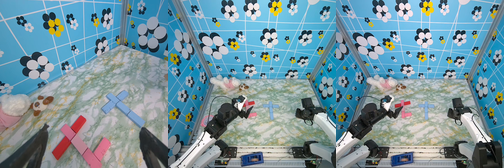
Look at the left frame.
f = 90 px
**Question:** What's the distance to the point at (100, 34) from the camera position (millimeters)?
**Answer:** It's 723 millimeters away.

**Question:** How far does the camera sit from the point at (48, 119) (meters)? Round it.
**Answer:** 0.45 meters or so.

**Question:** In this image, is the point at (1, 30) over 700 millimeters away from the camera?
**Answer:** no

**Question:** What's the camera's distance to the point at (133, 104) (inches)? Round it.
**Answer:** It's about 17 inches away.

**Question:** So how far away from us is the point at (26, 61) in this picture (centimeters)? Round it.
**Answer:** Somewhere near 53 centimeters.

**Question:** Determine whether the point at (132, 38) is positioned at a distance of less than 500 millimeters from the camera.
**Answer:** no

